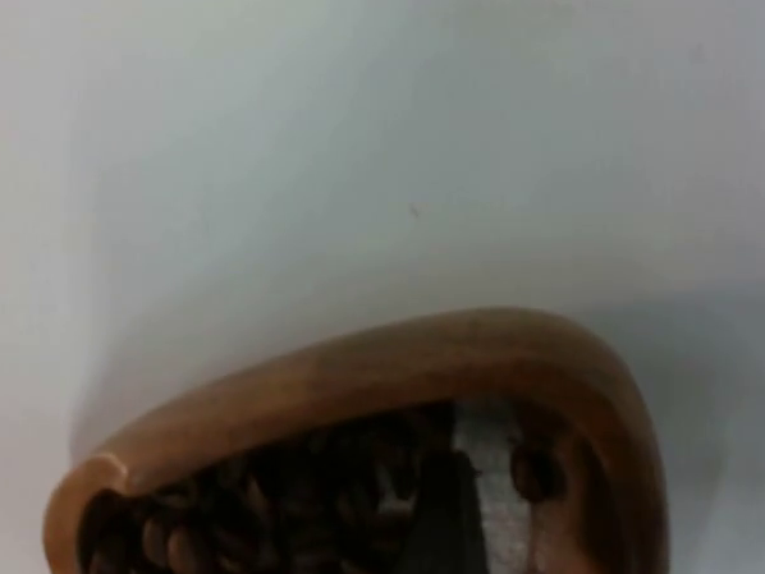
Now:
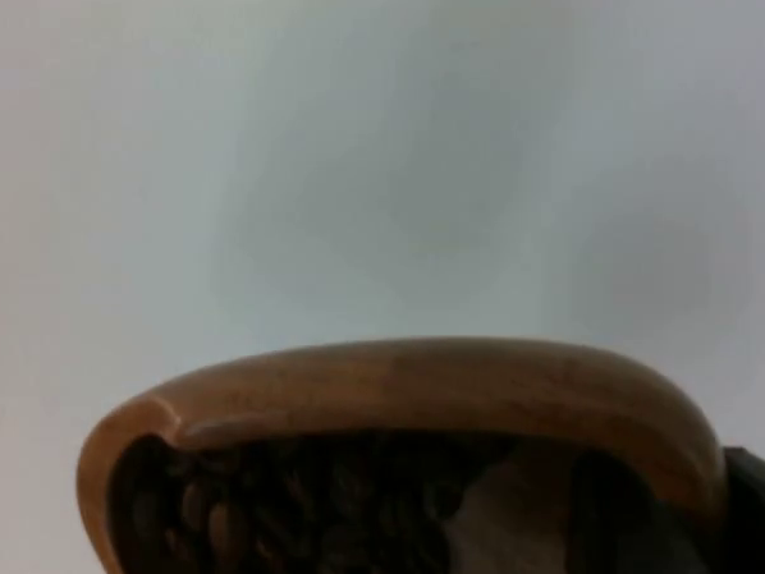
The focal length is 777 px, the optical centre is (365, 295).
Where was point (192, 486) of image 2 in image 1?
moved
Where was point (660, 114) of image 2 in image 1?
out of view
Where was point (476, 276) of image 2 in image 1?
[576, 113]
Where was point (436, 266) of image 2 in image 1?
[487, 110]
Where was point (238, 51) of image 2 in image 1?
out of view
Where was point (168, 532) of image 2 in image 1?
moved
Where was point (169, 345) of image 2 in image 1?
[8, 378]
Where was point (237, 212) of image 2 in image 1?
[54, 91]
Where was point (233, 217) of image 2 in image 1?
[49, 103]
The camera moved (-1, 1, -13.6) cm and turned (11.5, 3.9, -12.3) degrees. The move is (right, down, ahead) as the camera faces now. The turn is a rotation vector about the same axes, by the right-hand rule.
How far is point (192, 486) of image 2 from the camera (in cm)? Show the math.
Match in image 1: it moved, so can't triangulate
Depth by eye ≈ 13.7 cm
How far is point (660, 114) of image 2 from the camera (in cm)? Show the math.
Match in image 1: out of view, so can't triangulate
Depth by eye ≈ 26.3 cm
